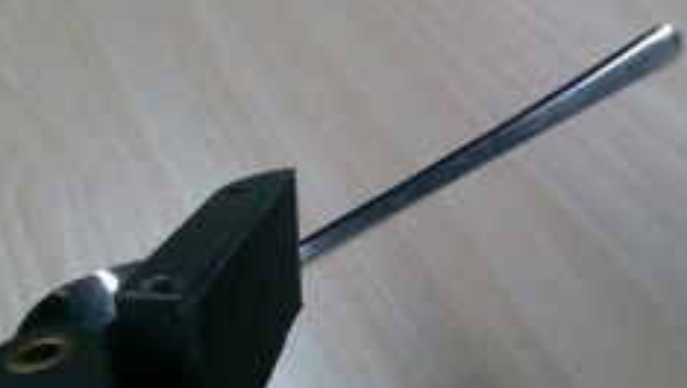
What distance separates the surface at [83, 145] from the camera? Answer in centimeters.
roughly 20 cm
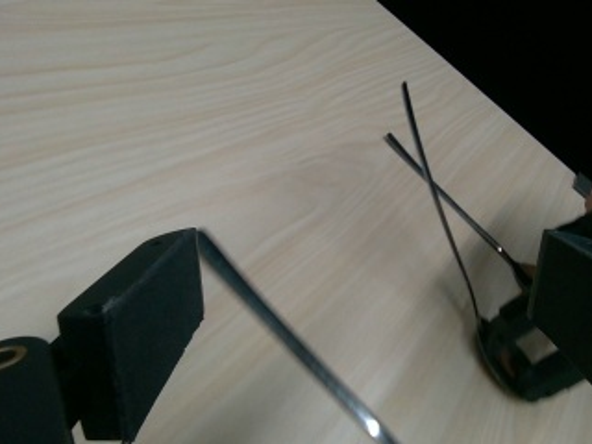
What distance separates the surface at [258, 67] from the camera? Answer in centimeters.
roughly 30 cm
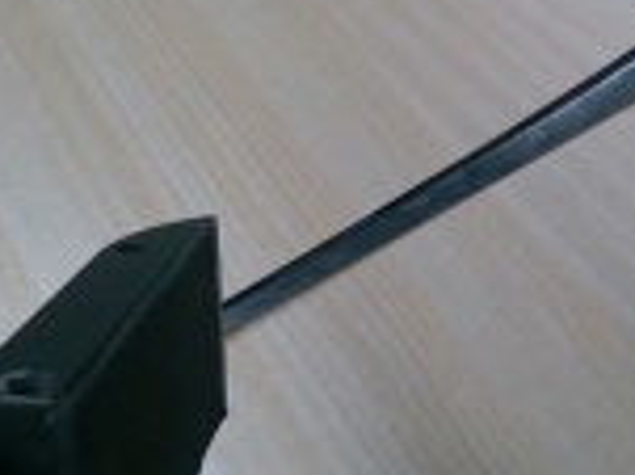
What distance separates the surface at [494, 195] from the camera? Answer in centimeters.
roughly 17 cm
